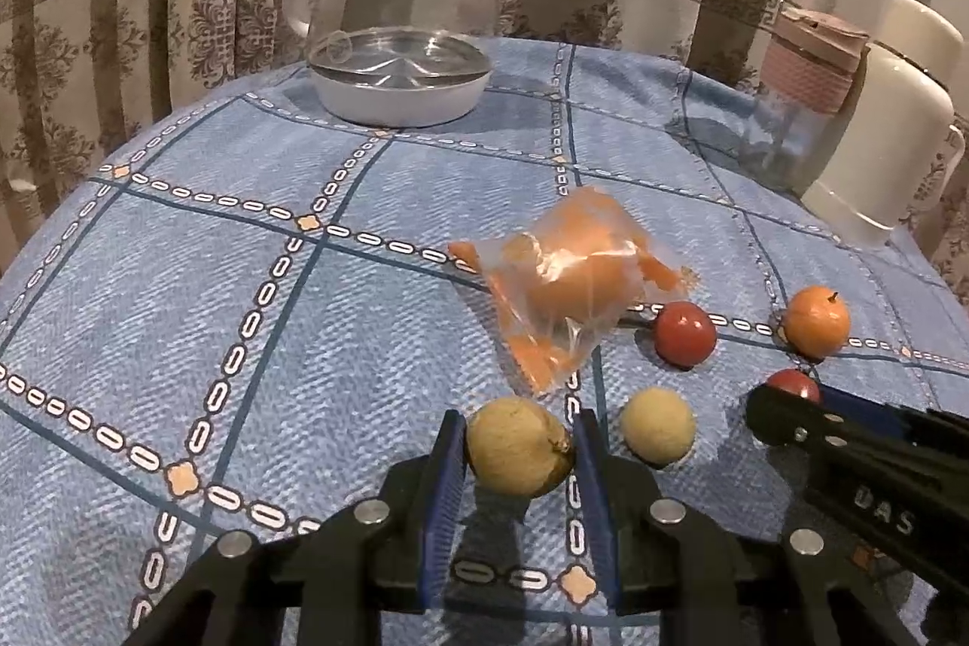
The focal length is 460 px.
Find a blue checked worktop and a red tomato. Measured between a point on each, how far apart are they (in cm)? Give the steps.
Blue checked worktop: pixel (147, 290), depth ≈ 14.9 cm
Red tomato: pixel (684, 333), depth ≈ 18.8 cm
Offset across the image ≈ 22.8 cm
Depth offset = 18.8 - 14.9 = 3.9 cm
Distance = sqrt(offset across the image^2 + depth offset^2) = sqrt(22.8^2 + 3.9^2) = 23.1 cm
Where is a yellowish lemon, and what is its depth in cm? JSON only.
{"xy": [517, 447], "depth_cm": 11.0}
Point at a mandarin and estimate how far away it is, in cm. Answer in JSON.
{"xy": [815, 321], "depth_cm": 20.6}
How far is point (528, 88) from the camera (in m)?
0.404
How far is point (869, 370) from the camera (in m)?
0.219
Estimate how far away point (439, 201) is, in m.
0.244
